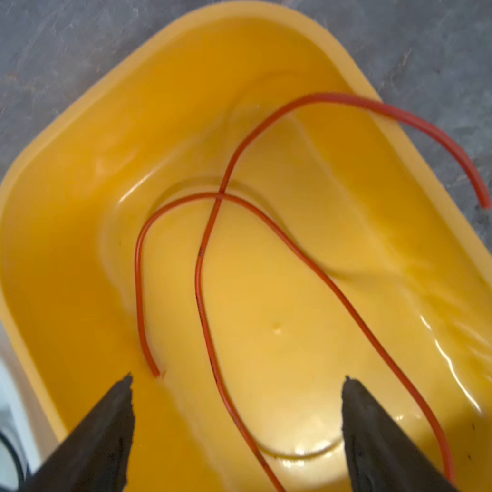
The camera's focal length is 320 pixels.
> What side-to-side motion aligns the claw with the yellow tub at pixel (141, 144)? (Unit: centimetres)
Best guess: 4.6 cm to the left.
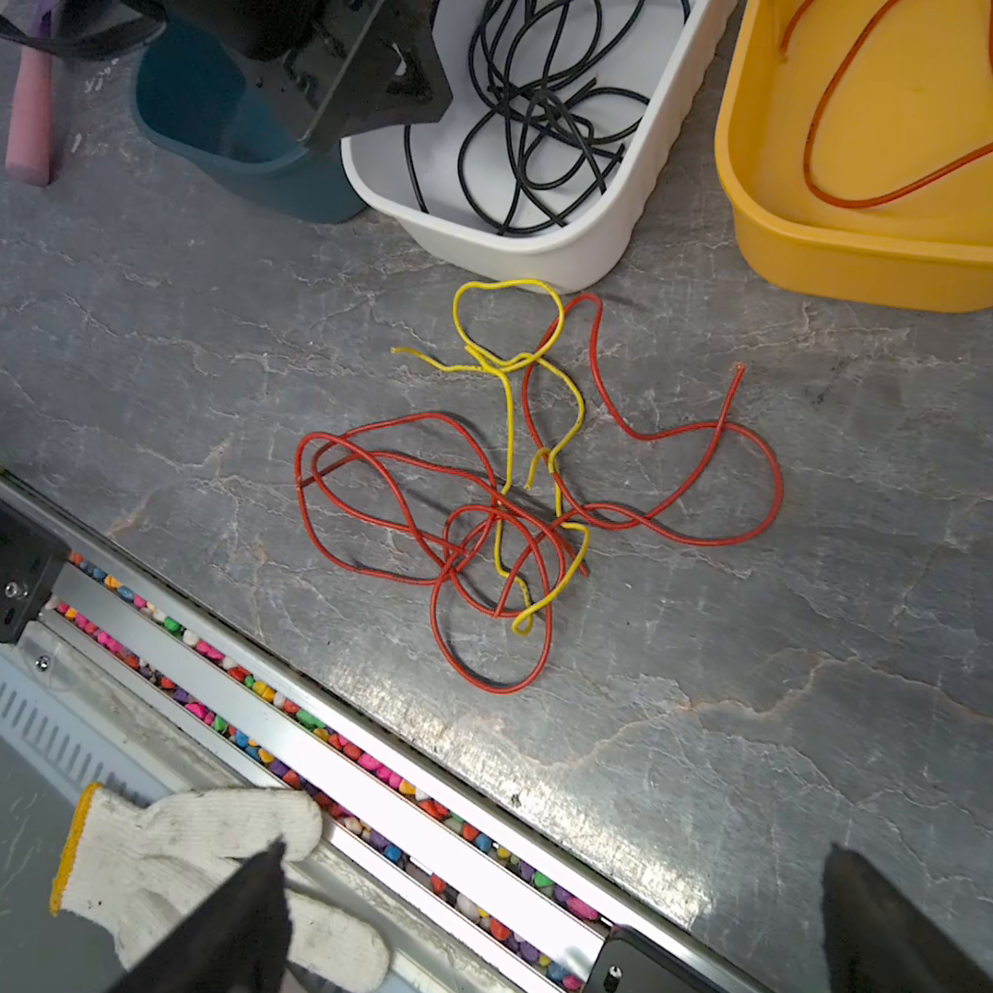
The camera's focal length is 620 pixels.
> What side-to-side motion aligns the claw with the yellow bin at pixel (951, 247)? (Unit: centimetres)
Best guess: 15.7 cm to the right.
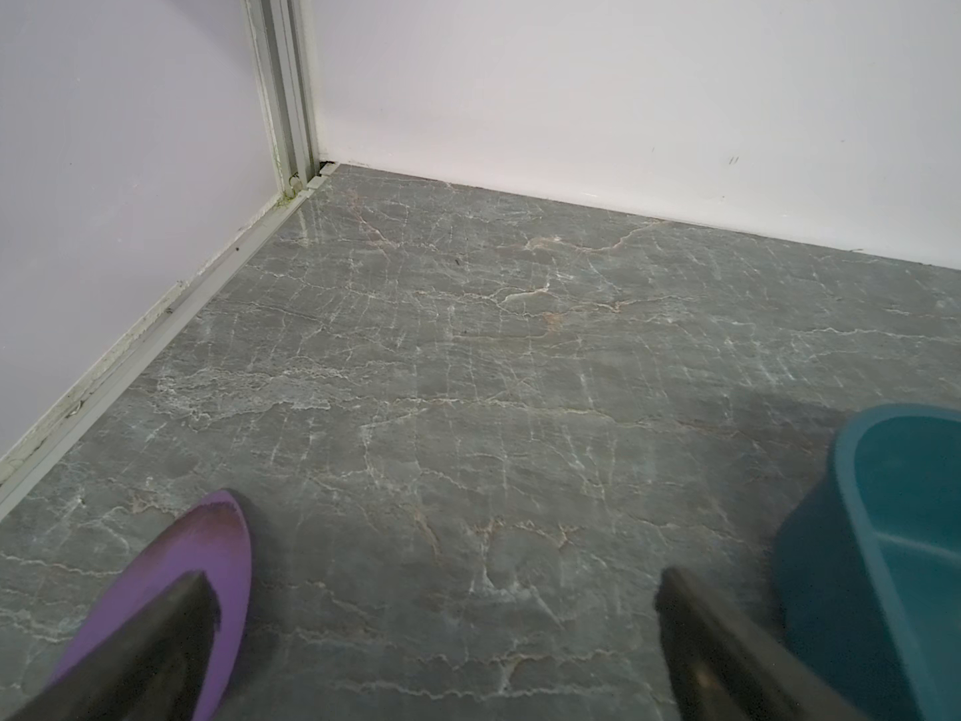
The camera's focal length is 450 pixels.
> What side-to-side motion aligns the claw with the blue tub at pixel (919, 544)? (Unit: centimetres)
Best guess: 20.8 cm to the right.
